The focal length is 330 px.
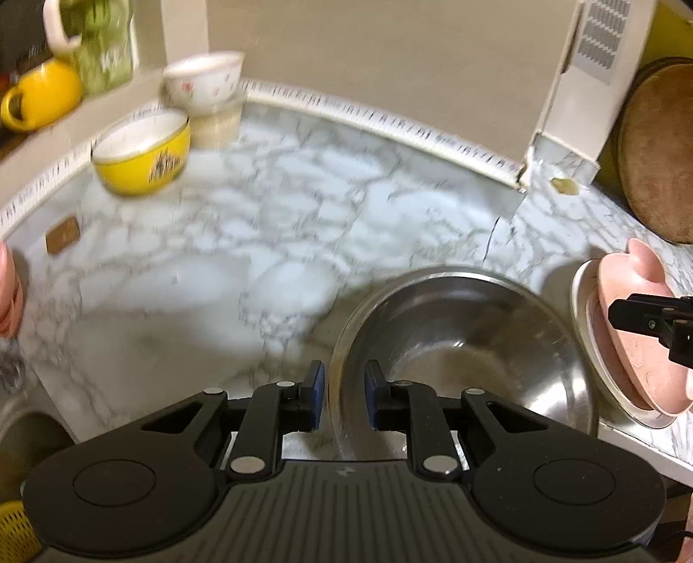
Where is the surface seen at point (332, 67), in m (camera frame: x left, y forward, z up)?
(0.016, 0.339, 0.259)

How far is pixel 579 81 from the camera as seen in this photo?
35.1 centimetres

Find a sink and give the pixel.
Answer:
[28, 445]

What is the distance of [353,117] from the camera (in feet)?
1.205

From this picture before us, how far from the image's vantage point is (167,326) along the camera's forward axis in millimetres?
237

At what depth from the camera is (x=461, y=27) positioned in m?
0.238

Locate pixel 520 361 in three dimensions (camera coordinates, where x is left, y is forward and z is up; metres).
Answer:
(-0.114, 0.190, -0.052)

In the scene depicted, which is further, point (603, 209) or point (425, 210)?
point (603, 209)

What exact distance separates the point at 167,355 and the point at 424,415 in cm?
21.5

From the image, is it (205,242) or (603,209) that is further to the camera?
(603,209)

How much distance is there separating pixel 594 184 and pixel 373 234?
503 millimetres

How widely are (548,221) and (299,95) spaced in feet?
1.224

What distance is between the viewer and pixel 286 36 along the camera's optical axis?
1.079 feet

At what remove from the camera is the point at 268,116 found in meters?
0.417

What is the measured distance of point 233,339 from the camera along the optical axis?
23.8cm

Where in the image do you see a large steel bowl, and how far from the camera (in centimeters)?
[462,348], 21.4 centimeters

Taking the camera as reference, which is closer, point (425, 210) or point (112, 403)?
point (112, 403)

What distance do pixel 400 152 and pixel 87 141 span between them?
0.404 m

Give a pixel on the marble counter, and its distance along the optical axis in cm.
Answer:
(261, 243), 30.2 cm

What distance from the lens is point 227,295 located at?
26.1 cm
